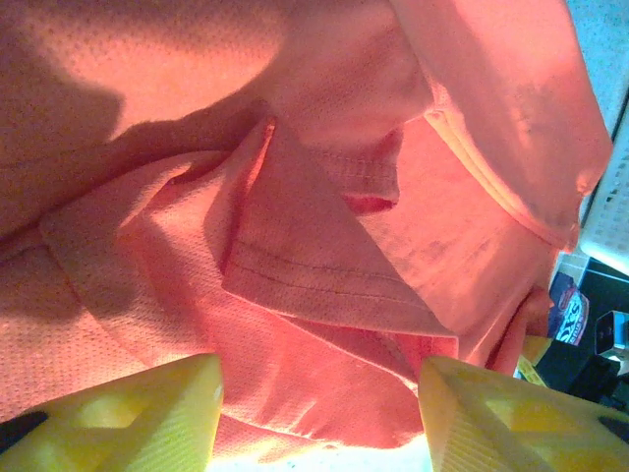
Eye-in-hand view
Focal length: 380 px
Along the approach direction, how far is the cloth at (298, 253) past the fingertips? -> 3.1 centimeters.
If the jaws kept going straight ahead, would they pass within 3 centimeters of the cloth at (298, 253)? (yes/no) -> Yes.
